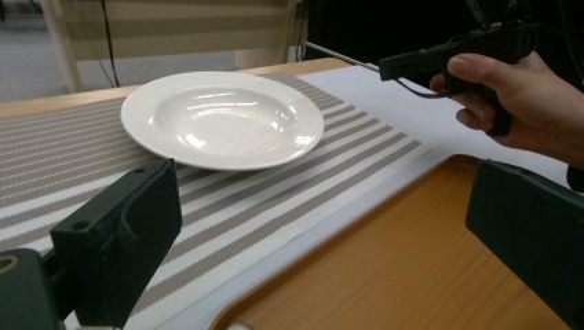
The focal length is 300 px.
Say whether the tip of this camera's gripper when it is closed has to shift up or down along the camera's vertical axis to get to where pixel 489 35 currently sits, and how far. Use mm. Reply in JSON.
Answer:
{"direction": "up", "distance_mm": 122}

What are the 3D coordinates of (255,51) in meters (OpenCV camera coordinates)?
(-0.274, -0.853, 2.239)

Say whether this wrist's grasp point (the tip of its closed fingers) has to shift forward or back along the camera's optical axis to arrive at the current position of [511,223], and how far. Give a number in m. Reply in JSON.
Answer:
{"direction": "back", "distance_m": 0.032}

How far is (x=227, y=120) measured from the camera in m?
0.365

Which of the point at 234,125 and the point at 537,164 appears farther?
the point at 537,164

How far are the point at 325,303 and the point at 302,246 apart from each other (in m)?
0.050

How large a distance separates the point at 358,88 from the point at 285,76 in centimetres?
13.5

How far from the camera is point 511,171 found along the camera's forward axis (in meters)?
0.081

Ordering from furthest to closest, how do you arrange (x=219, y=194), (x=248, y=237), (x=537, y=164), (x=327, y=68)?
1. (x=327, y=68)
2. (x=537, y=164)
3. (x=219, y=194)
4. (x=248, y=237)

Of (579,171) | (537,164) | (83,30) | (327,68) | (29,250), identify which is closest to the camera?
(29,250)

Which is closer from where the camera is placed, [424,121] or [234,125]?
[234,125]

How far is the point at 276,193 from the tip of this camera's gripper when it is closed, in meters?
0.177

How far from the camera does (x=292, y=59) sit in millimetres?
2075

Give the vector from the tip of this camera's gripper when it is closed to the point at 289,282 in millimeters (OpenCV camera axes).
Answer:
(-11, 80, 96)

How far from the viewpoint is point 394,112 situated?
19.04 inches

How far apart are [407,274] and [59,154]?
32.7cm

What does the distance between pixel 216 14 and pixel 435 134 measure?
4.910 feet

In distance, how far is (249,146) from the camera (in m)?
0.333

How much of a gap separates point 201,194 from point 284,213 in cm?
7.6

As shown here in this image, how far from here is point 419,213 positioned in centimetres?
28.8

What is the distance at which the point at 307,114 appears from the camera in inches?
13.97

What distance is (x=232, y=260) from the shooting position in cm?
22.0

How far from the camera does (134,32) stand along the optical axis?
132.5 cm

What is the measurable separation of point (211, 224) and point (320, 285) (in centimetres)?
9.8

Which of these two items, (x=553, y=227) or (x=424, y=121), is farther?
(x=424, y=121)

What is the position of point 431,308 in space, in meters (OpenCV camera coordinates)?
(0.099, 0.102, 0.211)

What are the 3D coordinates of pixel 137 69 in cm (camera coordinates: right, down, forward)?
(-115.6, -71.5, 221.7)
